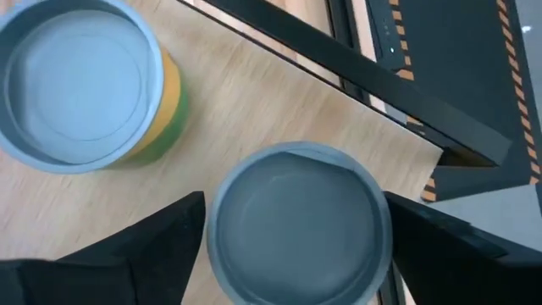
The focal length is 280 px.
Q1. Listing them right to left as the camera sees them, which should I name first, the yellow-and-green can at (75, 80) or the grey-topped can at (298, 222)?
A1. the grey-topped can

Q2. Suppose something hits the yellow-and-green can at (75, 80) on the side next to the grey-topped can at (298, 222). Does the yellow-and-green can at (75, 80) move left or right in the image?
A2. left

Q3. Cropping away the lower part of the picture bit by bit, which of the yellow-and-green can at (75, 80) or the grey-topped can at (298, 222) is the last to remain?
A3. the yellow-and-green can

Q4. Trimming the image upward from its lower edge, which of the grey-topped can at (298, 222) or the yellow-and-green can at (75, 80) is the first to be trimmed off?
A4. the grey-topped can

